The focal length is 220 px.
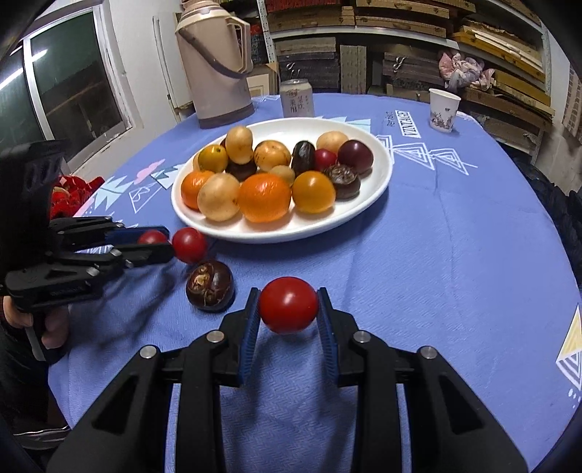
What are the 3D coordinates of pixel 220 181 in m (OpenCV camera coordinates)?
(-0.060, -0.053, 0.190)

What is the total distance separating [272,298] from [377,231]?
129 millimetres

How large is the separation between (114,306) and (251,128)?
31.3cm

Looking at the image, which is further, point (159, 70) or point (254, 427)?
point (159, 70)

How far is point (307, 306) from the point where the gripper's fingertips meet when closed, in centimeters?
2.8

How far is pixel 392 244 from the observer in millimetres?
179

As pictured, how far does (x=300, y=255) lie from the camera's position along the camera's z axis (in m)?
0.186

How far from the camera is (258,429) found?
0.098 metres

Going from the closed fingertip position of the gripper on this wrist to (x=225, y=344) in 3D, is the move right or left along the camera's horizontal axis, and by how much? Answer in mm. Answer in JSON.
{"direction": "left", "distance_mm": 24}

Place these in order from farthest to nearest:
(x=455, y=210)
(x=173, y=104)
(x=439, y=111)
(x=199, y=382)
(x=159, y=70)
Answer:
1. (x=173, y=104)
2. (x=159, y=70)
3. (x=439, y=111)
4. (x=455, y=210)
5. (x=199, y=382)

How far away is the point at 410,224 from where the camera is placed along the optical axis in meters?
0.191

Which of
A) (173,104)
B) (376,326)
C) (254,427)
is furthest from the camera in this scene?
(173,104)

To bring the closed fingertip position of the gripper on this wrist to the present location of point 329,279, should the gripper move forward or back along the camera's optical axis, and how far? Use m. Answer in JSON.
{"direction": "forward", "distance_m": 0.037}

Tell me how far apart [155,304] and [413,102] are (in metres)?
0.739

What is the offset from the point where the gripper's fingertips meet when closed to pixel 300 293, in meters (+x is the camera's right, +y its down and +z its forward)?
(0.005, -0.011, -0.024)

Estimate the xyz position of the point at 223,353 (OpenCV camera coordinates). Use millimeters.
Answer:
(-24, 42, 72)

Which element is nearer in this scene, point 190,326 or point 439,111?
point 190,326

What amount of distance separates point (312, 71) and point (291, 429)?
154.1 centimetres

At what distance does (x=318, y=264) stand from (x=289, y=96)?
1.137ft

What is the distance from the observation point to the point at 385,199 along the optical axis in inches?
8.59

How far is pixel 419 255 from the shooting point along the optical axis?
0.546 ft

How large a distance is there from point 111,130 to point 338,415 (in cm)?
166.0

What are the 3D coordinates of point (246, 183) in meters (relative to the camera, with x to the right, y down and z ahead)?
(-0.035, -0.049, 0.189)

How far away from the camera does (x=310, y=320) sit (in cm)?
10.4

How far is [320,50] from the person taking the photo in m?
0.969

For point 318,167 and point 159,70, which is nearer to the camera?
point 318,167

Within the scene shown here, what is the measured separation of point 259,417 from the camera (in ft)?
0.340
